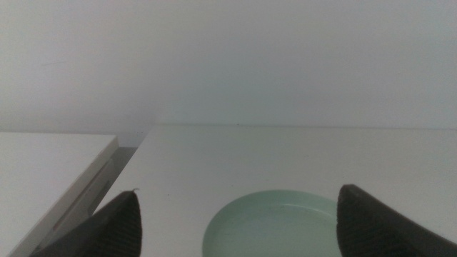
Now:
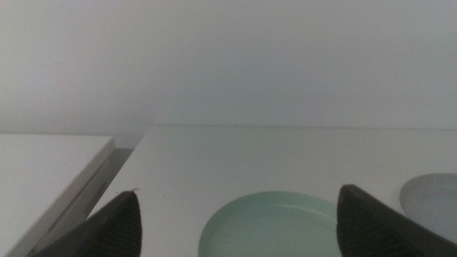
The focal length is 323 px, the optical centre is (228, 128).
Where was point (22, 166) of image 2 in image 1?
[26, 165]
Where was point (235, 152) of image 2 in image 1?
[238, 151]
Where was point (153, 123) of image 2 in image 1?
[156, 122]
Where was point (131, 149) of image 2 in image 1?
[134, 148]
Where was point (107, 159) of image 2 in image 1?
[110, 158]
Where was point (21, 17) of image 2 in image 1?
[24, 16]
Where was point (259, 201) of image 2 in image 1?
[262, 200]
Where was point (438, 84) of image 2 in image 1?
[442, 83]
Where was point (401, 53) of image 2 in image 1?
[405, 52]
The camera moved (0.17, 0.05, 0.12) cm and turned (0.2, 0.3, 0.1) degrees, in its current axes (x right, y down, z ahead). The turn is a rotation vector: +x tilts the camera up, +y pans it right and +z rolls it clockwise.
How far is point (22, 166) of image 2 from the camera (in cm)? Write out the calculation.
Same point in image 1: (26, 165)
Lens distortion: small
With the camera's turn undone = (26, 165) rotated by (-0.2, -0.3, -0.1) degrees = (24, 167)
Disparity in x = 24 − 22 = 2 px, too small to triangulate
Estimated depth ≈ 51.1 cm
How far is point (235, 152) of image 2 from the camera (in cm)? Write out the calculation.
Same point in image 1: (238, 151)
Lens distortion: small
With the camera's turn undone = (238, 151) rotated by (-0.2, -0.3, -0.1) degrees = (236, 152)
Disparity in x = 236 − 235 = 1 px, too small to triangulate
Estimated depth ≈ 54.9 cm
